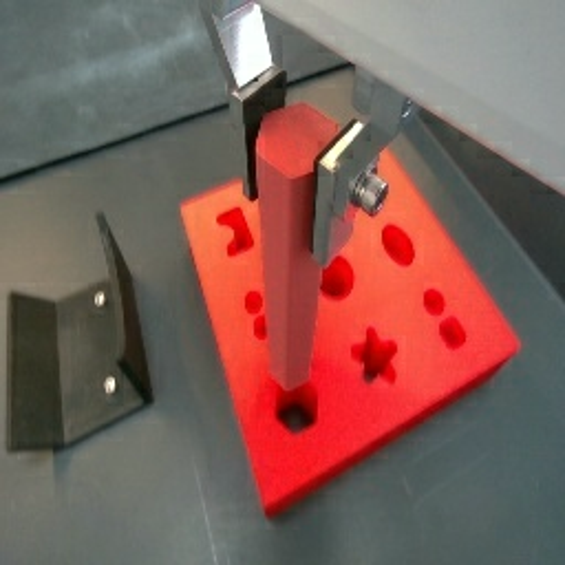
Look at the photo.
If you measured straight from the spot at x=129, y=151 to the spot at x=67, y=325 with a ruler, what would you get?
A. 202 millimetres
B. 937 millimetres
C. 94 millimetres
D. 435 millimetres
A
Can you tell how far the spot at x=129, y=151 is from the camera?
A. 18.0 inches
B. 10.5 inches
A
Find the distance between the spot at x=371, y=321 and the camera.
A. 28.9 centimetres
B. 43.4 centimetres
A
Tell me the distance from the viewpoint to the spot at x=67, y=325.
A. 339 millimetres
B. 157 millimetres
A
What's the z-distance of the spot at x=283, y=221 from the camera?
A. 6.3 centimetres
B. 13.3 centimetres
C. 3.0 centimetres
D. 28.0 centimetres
B
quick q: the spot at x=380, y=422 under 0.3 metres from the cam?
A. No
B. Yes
B
